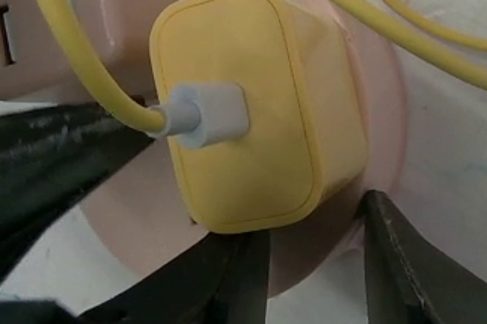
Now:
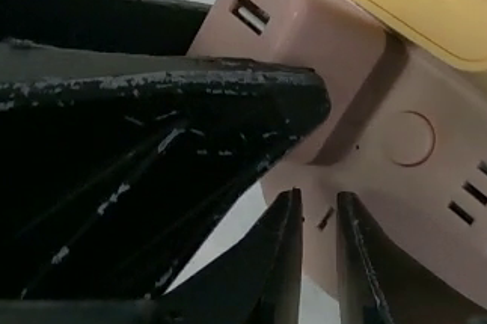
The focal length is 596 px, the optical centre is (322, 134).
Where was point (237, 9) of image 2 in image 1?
moved
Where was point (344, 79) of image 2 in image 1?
moved
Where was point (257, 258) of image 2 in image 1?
on the gripper
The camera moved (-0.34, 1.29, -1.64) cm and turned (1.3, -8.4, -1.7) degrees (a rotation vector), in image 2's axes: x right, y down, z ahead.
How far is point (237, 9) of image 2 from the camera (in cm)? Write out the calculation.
Match in image 1: it moved, so can't triangulate
Depth: about 13.0 cm
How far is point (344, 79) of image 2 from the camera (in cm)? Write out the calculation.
Match in image 1: it moved, so can't triangulate
Depth: about 14.0 cm
